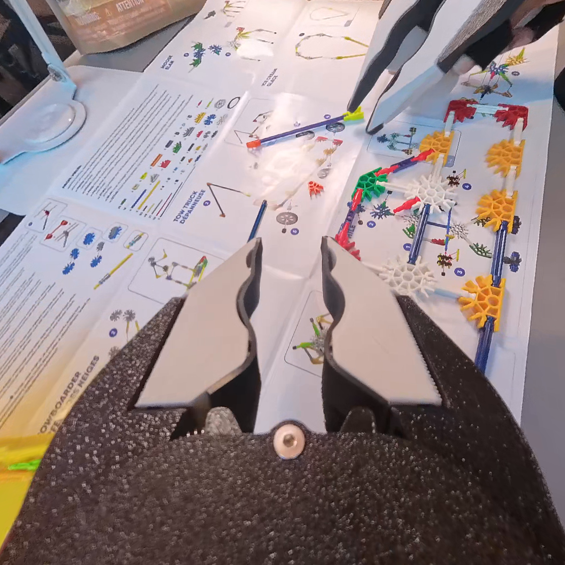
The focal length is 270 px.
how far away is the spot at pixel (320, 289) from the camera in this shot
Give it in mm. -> 200 millimeters
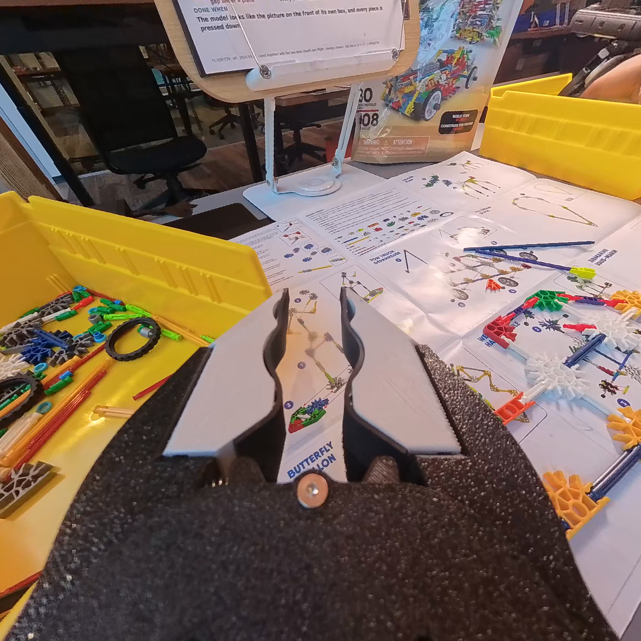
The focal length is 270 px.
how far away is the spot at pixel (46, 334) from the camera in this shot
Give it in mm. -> 243 millimeters
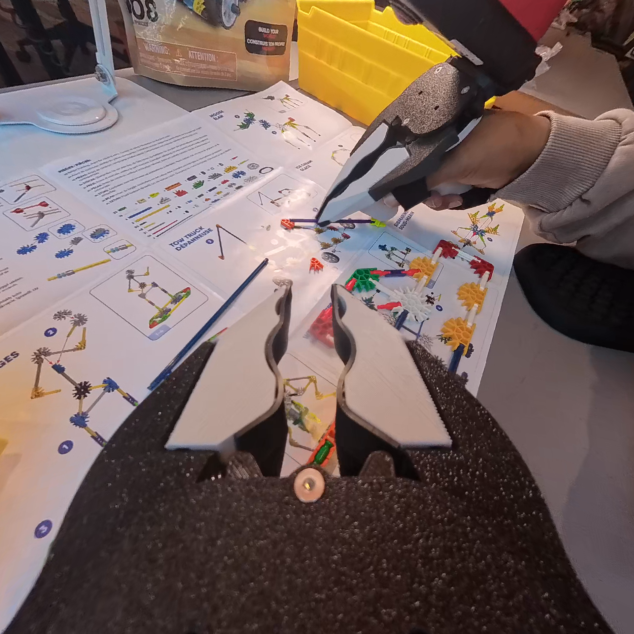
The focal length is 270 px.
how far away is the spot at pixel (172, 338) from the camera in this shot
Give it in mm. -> 189 millimeters
